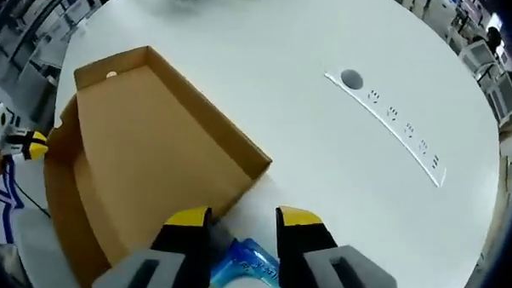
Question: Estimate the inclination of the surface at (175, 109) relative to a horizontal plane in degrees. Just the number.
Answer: 26

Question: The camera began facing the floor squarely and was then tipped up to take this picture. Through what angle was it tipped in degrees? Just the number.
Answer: 19

